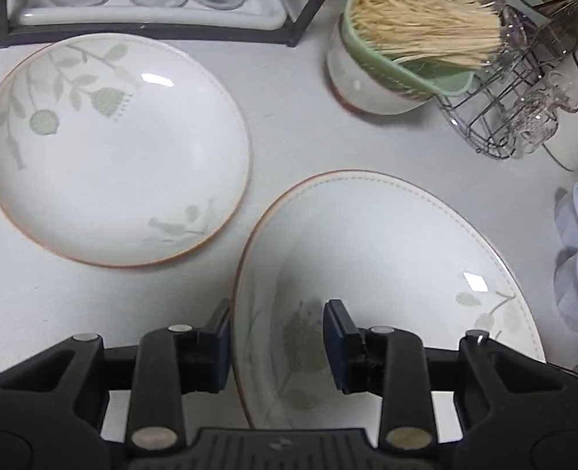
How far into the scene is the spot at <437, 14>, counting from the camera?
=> Depth: 32.5 centimetres.
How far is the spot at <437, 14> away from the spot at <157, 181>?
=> approx 27.2 centimetres
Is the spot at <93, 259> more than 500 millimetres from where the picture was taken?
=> No.
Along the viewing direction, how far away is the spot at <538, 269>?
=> About 46.0 centimetres from the camera.
